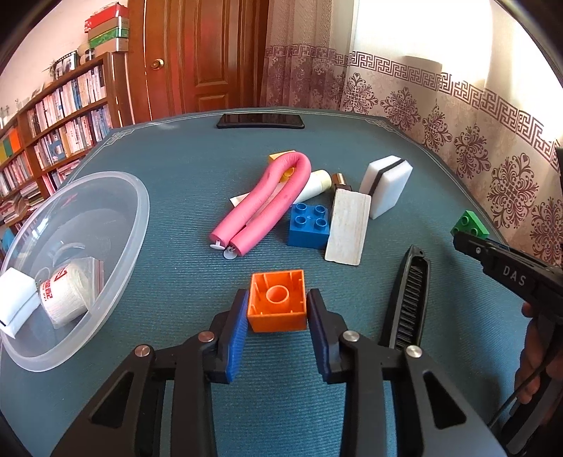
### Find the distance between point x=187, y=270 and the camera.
0.153 m

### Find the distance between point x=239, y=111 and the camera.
0.430 m

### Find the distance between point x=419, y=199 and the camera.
0.237 m

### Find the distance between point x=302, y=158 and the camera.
0.185 m

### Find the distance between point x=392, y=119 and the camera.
0.498 m

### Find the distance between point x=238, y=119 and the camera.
0.365 m

